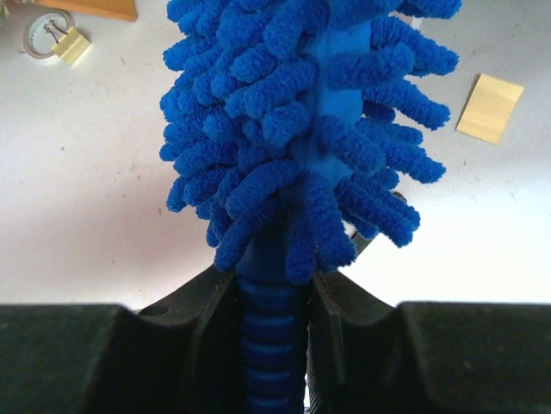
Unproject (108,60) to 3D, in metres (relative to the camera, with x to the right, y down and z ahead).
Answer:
(-0.267, -0.233, 0.537)

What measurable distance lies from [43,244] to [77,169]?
0.122 metres

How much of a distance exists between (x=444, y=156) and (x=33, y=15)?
699 millimetres

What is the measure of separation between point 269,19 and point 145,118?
470mm

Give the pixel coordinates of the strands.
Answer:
(301,112)

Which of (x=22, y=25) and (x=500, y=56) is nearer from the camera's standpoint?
(x=500, y=56)

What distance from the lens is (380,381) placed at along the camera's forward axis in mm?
49

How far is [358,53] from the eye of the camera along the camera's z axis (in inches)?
3.46

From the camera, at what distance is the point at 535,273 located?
37.7cm

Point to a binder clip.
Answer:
(62, 43)

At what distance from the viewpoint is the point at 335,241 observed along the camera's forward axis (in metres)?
0.080

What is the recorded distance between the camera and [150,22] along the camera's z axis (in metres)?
0.535

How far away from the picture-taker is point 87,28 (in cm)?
55.6

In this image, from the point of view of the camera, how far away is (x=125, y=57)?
0.532 m

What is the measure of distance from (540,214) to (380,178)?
15.48 inches

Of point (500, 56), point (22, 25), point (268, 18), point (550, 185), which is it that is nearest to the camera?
point (268, 18)

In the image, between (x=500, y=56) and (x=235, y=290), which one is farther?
(x=500, y=56)

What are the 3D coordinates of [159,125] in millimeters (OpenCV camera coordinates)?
(-171, -120, 498)

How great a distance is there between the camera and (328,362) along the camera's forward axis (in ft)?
0.234
